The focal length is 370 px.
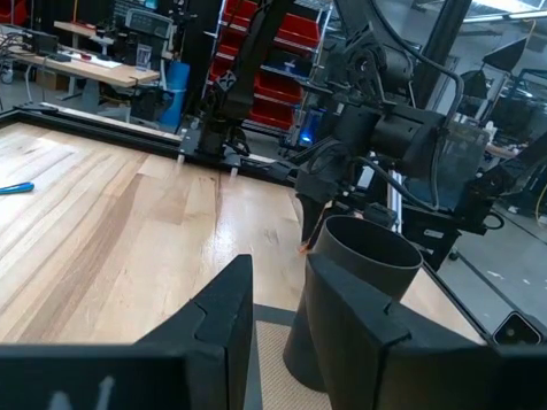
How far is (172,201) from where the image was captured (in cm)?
57.2

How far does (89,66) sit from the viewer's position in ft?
7.161

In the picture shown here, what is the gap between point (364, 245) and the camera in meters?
0.332

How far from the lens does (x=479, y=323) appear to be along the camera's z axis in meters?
0.507

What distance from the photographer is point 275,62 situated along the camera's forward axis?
533.9 centimetres

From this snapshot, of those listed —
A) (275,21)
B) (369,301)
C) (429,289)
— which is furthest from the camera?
(275,21)

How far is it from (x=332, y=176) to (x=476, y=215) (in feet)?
1.983

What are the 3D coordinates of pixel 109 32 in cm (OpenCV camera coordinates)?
(-121.3, -127.5, 266.7)

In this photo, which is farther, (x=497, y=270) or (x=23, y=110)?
(x=497, y=270)

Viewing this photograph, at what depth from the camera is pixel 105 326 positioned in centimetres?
30.6

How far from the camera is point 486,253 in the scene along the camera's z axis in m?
3.913

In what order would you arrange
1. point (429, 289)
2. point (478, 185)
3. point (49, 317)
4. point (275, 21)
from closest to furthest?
point (49, 317) → point (429, 289) → point (275, 21) → point (478, 185)

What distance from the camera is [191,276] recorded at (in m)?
0.410

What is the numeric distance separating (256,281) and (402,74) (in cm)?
31.4

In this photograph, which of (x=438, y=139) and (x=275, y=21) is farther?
(x=275, y=21)

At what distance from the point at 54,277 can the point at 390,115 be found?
407 mm

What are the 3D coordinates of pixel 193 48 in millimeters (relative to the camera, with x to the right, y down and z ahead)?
(-1045, -2030, 4778)

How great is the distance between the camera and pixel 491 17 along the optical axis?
464.7cm

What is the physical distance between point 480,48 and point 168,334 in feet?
18.707

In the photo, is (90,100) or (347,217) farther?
(90,100)

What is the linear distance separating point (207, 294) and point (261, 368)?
27.2cm

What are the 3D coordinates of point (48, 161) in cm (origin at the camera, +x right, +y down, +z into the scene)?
(-36.3, -7.1, 57.4)

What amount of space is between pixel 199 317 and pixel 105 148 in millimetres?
716
